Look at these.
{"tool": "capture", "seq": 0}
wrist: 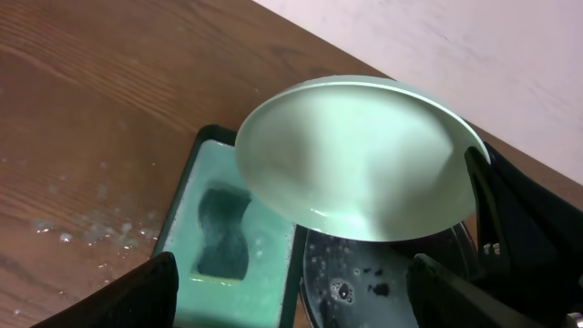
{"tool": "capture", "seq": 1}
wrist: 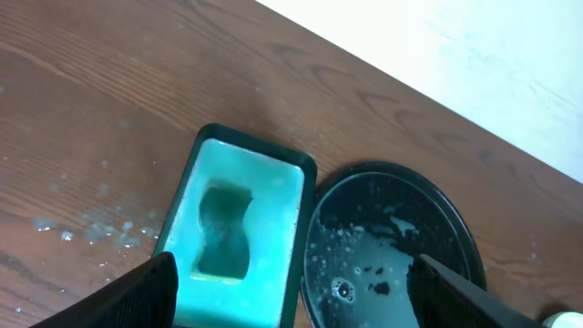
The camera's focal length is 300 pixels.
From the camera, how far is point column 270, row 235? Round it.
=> 17 inches from the camera.
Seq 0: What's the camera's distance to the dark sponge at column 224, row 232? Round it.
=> Looks like 16 inches.
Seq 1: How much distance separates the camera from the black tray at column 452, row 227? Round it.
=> The depth is 22 inches.
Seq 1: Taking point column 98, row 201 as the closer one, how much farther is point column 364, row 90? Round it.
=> That's about 10 inches.
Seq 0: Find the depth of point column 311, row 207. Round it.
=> Maybe 11 inches.
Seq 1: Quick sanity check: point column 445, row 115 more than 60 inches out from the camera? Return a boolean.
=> false
